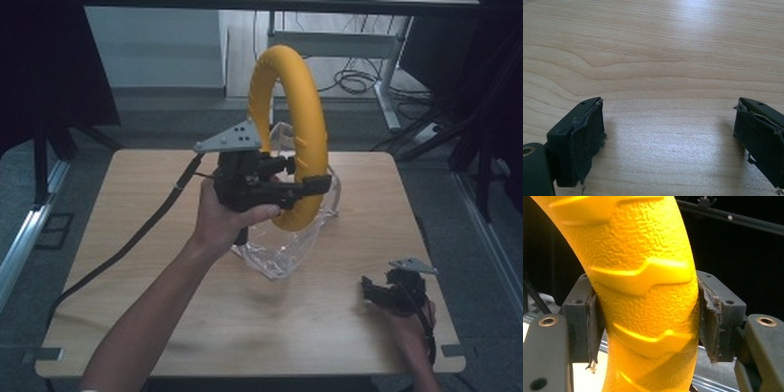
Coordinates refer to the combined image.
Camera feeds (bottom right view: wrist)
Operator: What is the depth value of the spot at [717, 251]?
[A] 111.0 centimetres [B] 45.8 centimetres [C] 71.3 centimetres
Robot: A
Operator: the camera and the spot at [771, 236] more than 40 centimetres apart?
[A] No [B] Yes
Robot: B
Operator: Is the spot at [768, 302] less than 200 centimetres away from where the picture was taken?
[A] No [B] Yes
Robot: B
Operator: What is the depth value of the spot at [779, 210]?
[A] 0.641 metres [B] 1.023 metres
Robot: B
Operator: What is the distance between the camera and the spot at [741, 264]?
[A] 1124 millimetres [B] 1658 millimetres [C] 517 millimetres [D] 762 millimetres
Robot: A
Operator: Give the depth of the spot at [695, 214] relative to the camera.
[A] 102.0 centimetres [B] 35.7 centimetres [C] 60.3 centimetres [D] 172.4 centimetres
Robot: A
